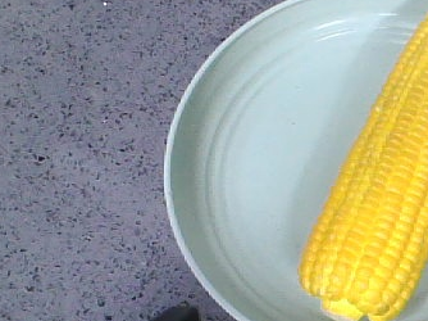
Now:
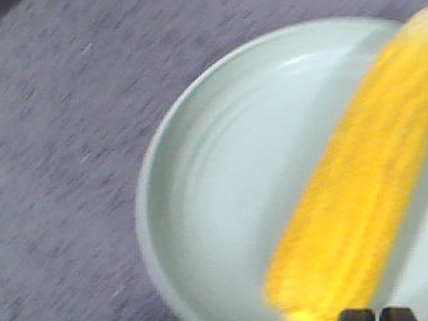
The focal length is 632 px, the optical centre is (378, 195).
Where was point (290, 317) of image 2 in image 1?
[330, 305]
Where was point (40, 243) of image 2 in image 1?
[56, 213]
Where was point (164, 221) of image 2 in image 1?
[191, 195]
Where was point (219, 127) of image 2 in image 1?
[249, 94]
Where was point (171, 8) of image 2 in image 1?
out of view
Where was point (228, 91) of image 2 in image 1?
[260, 55]
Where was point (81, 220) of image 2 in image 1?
[100, 189]
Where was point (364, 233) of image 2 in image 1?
[411, 217]
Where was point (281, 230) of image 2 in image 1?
[315, 208]
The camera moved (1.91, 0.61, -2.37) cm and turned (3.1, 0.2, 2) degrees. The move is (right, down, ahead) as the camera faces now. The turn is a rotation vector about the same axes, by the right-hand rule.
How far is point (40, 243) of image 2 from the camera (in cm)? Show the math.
Match in image 1: (56, 213)
Lens distortion: small
With the camera's turn undone = (56, 213) rotated by (-3.1, -0.2, -2) degrees = (54, 259)
Shift in y = 259 - 243 = 16 px
Pixels from centre = 259 - 195 = 64 px
Depth = (focal length * move down - pixels from centre * move ahead) / shift = (632 * 0.61 - 64 * (-2.37)) / 16 = (385.52 - (-151.68)) / 16 = 537.2 / 16 = 33.6 cm
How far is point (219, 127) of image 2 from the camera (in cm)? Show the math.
Match in image 1: (249, 94)
Lens distortion: small
With the camera's turn undone = (249, 94) rotated by (-3.1, -0.2, -2) degrees = (245, 133)
Shift in x = 245 - 219 = 26 px
Pixels from centre = 245 - 378 = -133 px
Depth = (focal length * move right - pixels from centre * move ahead) / shift = (632 * 1.91 - (-133) * (-2.37)) / 26 = (1207.12 - 315.21) / 26 = 891.91 / 26 = 34.3 cm
